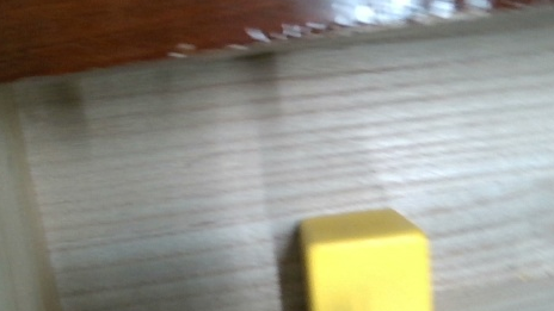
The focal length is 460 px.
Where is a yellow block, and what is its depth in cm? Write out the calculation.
Location: (367, 257)
Endpoints: (308, 288), (429, 274)
Size in pixels = √((429 − 308)² + (288 − 274)²) = 122 px
Physical size ≈ 5.1 cm
Distance from the camera = focal length × physical size / size in pixels = 460 × 5.1 / 122 = 19.2 cm
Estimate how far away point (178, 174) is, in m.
0.222
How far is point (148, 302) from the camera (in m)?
0.229
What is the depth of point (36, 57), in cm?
13.2
